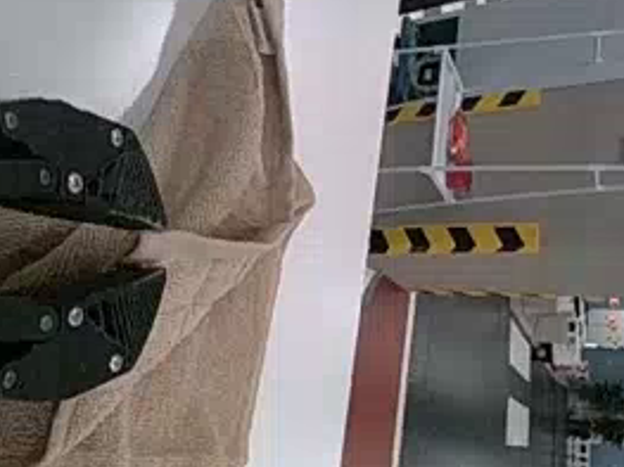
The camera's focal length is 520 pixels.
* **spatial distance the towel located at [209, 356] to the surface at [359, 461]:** 7.9 ft
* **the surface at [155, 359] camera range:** 0.8 ft
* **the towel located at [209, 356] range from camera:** 1.0 ft
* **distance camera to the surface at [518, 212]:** 6.5 ft
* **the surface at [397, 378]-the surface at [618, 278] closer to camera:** the surface at [618, 278]
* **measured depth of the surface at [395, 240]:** 7.3 ft
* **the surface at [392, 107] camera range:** 8.1 ft
